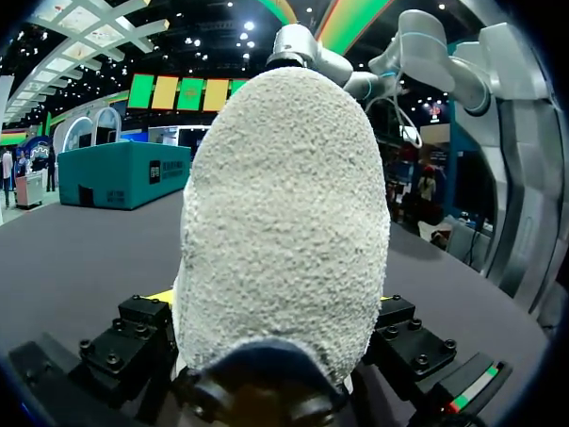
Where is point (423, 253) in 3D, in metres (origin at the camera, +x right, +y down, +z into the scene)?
(0.239, 0.066, 0.276)

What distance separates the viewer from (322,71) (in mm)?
384

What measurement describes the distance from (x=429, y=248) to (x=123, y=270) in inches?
18.09

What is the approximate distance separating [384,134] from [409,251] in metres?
2.76

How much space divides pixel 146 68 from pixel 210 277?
6.80 m

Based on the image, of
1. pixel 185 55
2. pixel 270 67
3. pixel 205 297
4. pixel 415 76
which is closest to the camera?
pixel 205 297

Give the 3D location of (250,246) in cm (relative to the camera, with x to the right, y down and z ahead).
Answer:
(-0.8, 0.8, 4.8)

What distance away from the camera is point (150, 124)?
4321mm

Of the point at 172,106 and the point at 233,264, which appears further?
the point at 172,106

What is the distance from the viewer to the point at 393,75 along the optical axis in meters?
0.44

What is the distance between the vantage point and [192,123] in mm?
4755

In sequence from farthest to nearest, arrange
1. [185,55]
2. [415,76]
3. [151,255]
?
[185,55]
[415,76]
[151,255]

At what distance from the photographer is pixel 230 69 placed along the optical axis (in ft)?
15.14

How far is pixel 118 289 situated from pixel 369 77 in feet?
2.30

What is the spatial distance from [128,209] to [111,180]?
0.248 ft

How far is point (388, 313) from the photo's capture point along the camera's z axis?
0.219 feet

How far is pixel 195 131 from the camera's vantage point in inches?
190.12

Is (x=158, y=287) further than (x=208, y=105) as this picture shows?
No

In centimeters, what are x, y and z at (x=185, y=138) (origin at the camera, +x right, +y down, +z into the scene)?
(-274.0, -212.1, 478.7)

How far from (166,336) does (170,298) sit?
2.3cm

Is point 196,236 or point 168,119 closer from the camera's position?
point 196,236

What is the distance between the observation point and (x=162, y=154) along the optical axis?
0.42 metres

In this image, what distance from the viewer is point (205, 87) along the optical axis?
4.52m
